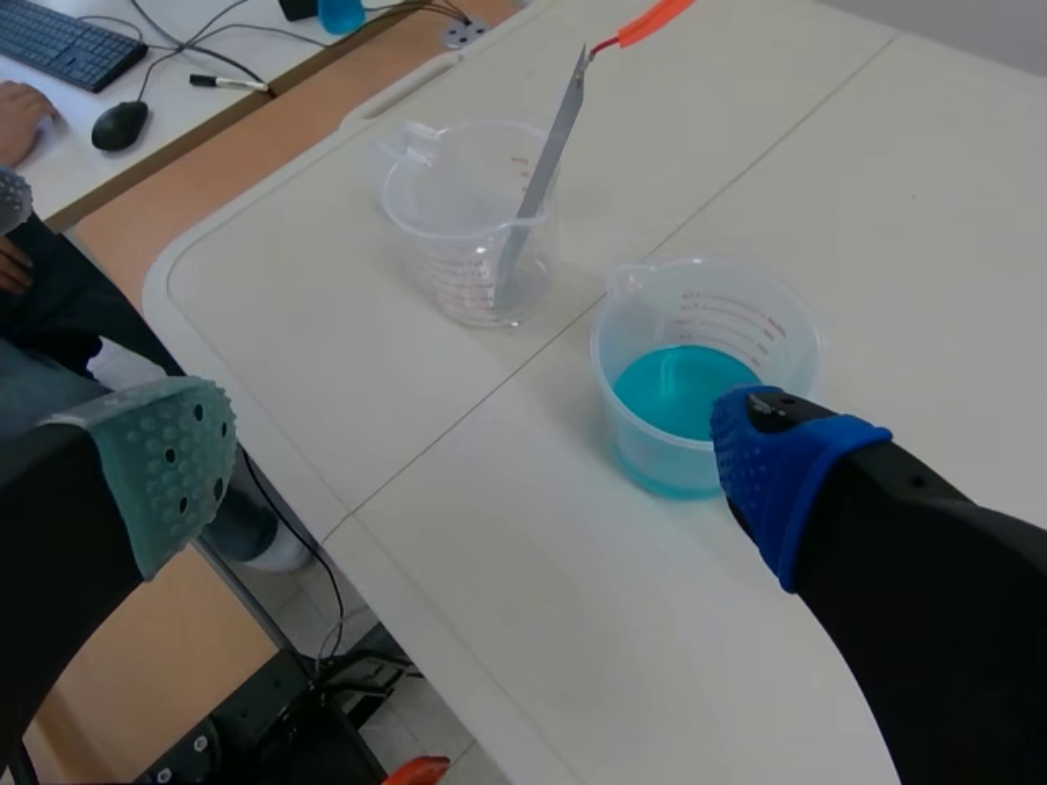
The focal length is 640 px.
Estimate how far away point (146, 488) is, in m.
0.094
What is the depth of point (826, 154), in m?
0.437
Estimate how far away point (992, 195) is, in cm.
40.6
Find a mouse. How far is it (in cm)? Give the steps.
Pixel: (118, 130)
Endpoints: (102, 116), (139, 134)
Size in pixels = √((139 - 102)² + (134 - 116)²) = 41 px
Real size ≈ 5.7 cm
Depth = focal length × real size / size in pixels = 640 × 5.7 / 41 = 89.0 cm
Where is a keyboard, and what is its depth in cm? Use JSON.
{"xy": [82, 53], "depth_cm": 102.6}
